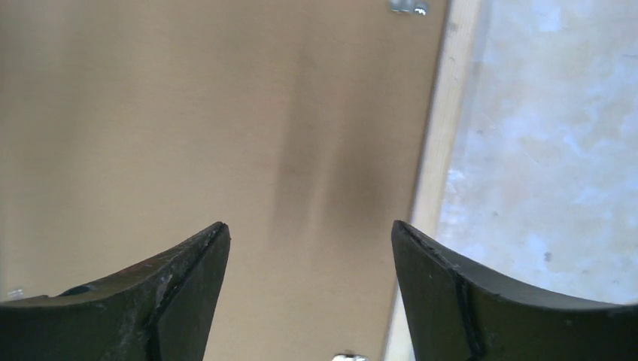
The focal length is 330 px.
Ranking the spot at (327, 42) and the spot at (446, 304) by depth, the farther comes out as the spot at (327, 42).
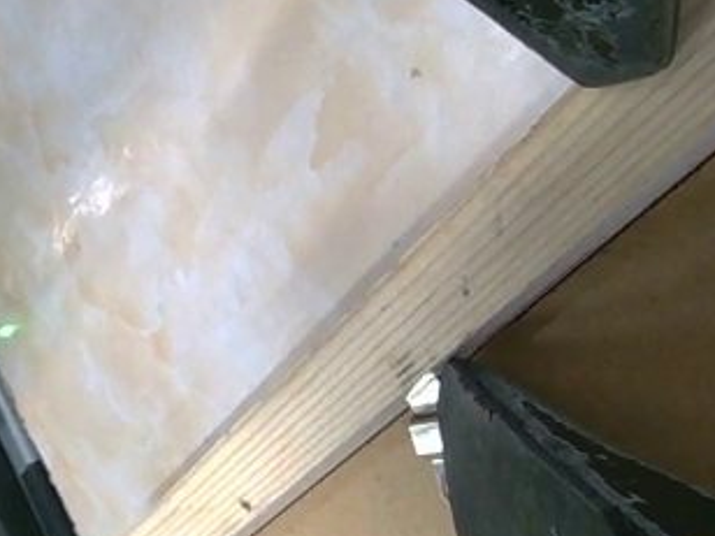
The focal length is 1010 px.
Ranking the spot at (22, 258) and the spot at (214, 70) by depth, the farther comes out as the spot at (22, 258).
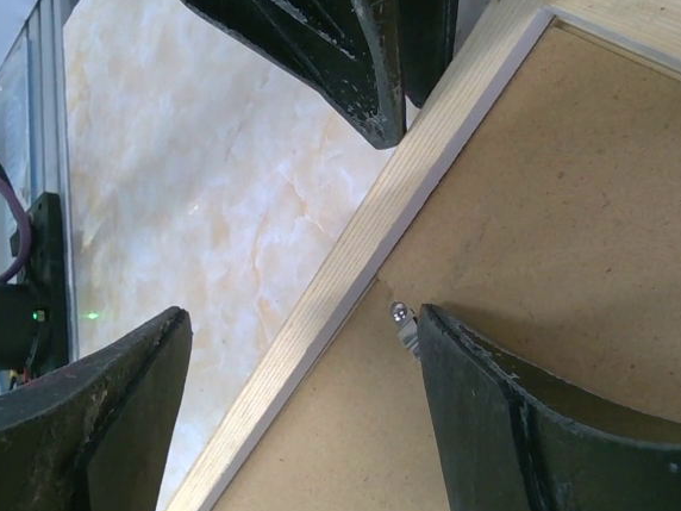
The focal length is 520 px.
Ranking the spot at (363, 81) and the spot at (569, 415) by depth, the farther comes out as the spot at (363, 81).
